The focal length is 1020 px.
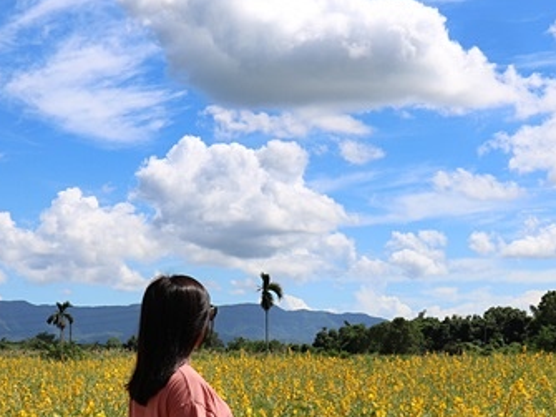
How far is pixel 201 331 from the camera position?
11.9 feet

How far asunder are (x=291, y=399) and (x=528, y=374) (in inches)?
166

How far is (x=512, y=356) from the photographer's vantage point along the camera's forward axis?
609 inches

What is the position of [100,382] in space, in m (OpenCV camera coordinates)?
(-1.62, 1.59, 9.18)

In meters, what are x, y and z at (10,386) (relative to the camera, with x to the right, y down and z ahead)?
(-2.41, 1.60, 9.04)

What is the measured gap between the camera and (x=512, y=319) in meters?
33.3

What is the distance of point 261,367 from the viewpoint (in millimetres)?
12128

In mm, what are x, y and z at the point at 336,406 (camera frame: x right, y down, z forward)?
(432, 1476, 7583)

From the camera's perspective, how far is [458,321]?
35.0 metres

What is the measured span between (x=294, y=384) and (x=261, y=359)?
5067 millimetres

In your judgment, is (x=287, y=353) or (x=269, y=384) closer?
(x=269, y=384)

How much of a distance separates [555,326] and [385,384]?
1704 centimetres

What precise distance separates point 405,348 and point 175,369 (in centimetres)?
2825

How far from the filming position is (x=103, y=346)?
21865mm

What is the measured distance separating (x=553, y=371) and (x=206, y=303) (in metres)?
9.52

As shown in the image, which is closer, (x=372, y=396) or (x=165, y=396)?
(x=165, y=396)

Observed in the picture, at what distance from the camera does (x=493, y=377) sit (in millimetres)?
10937

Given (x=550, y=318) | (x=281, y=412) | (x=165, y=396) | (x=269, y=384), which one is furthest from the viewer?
(x=550, y=318)

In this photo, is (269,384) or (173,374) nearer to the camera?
(173,374)

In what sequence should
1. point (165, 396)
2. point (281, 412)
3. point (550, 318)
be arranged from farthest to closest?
1. point (550, 318)
2. point (281, 412)
3. point (165, 396)

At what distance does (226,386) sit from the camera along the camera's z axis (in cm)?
893

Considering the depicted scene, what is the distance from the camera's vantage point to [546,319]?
30.1 metres

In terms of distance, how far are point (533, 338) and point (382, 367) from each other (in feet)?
41.3
